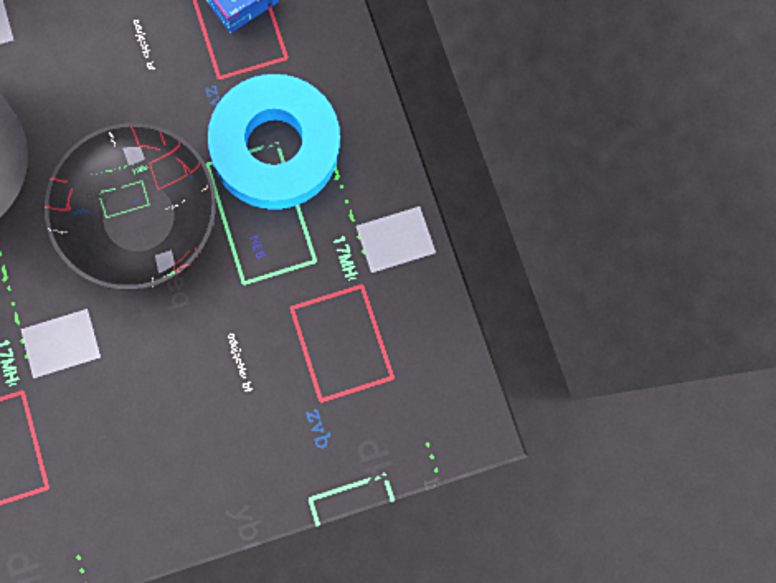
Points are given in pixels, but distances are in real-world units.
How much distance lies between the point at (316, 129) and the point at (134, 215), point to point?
~11 centimeters
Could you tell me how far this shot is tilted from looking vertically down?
~10°
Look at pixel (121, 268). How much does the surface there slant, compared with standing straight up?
~53°
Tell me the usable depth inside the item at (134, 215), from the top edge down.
~3 centimeters
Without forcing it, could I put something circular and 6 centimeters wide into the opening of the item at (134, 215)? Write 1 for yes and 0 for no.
1
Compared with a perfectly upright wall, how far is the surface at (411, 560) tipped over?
~90°
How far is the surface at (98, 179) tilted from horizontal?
~34°
